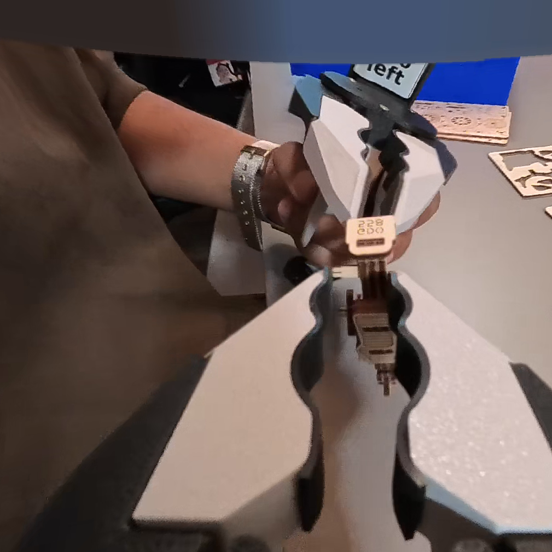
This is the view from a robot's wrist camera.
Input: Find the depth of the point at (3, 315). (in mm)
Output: 200 mm.
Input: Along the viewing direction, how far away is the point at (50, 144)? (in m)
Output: 0.258 m.
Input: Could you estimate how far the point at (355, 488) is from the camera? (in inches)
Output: 8.6 in.
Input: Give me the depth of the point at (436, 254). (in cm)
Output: 34.9 cm.
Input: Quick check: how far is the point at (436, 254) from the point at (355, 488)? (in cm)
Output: 20.7 cm.
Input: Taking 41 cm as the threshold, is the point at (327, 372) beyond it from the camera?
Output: Nope.
